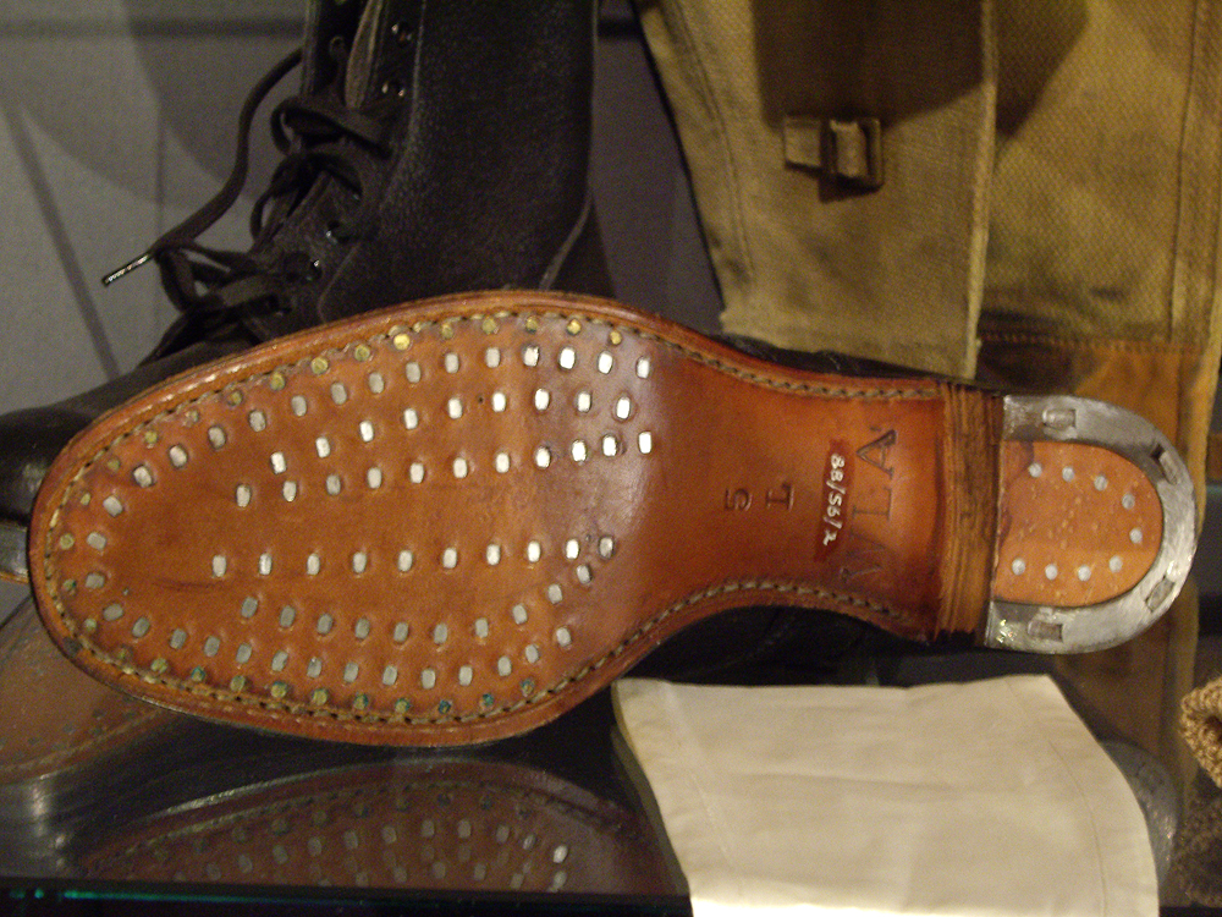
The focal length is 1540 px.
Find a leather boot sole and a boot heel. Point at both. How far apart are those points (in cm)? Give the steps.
Leather boot sole: at (570, 516), depth ≈ 35.7 cm
Boot heel: at (1086, 526), depth ≈ 37.8 cm
Offset in the image plane ≈ 12.6 cm
Depth offset = 37.8 − 35.7 = 2.1 cm
Total distance = √(offset in the image plane² + depth offset²) = √(12.6² + 2.1²) = 12.8 cm
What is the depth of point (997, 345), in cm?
47.6
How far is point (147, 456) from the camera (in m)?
0.329
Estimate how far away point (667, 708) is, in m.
0.381
